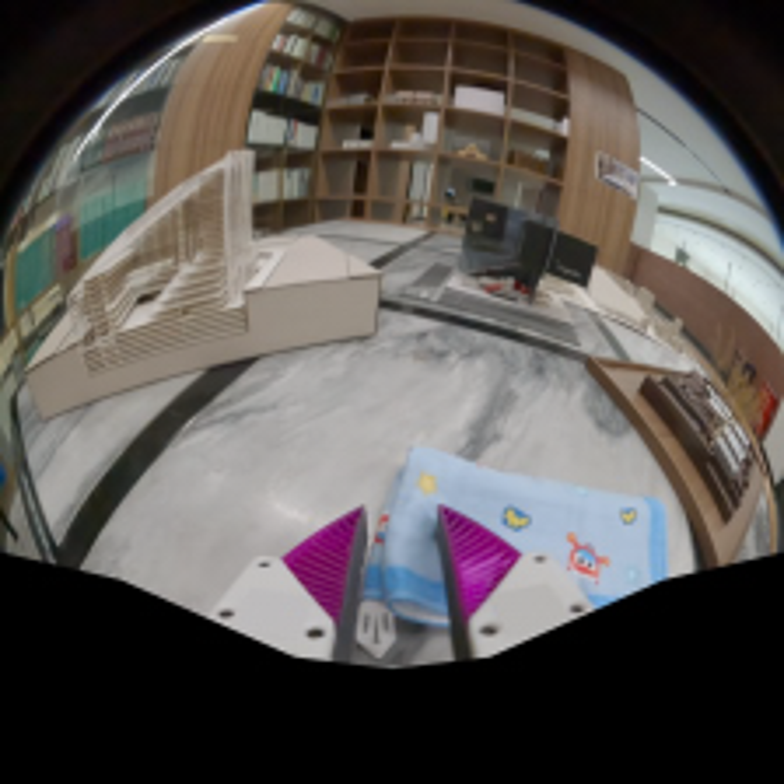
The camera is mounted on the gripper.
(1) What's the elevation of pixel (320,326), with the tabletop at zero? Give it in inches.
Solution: 1.1 in
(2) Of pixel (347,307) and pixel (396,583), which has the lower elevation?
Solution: Pixel (396,583)
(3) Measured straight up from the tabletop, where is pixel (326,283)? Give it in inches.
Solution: 3.3 in
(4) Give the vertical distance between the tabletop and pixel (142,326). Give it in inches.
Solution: 3.0 in
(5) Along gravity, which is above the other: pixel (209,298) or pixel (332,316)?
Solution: Pixel (209,298)
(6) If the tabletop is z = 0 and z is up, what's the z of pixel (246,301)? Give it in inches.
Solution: 3.0 in
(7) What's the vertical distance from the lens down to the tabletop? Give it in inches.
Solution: 7.6 in
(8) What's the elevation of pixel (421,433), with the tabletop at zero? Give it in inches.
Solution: 0.0 in
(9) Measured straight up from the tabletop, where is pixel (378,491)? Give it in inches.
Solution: 0.0 in
